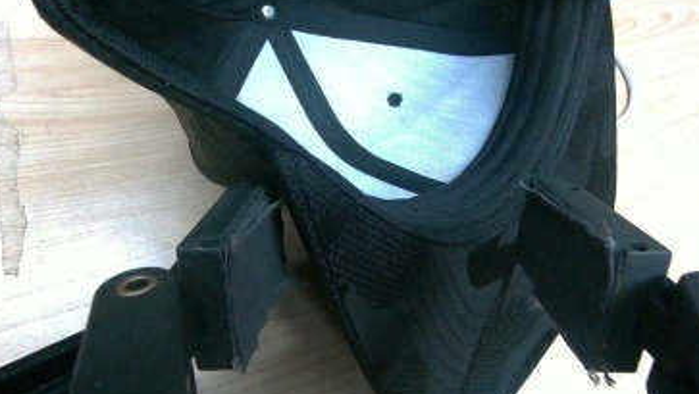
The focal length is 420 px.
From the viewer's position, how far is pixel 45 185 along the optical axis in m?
0.178

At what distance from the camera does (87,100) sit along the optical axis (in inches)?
8.02

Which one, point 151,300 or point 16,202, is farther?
point 16,202

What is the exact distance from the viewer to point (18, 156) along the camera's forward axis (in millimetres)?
182

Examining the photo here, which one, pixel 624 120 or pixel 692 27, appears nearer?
pixel 624 120

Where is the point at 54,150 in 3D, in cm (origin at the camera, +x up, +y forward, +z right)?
(2.0, 18.7, -13.0)

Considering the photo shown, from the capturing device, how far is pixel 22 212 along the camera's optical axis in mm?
170

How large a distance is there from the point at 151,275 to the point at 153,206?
121mm

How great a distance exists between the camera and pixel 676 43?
0.340 meters

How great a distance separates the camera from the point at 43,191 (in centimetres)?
17.6

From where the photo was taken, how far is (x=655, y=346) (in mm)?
66

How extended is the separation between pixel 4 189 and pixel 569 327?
8.18 inches

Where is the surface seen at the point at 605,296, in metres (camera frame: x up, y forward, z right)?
(-0.017, 0.071, 0.044)

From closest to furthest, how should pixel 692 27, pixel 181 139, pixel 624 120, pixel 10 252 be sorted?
pixel 10 252, pixel 181 139, pixel 624 120, pixel 692 27

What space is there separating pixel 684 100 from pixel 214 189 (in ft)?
1.096

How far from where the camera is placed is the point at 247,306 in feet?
0.256

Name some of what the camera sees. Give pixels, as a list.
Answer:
- cap [409,152]
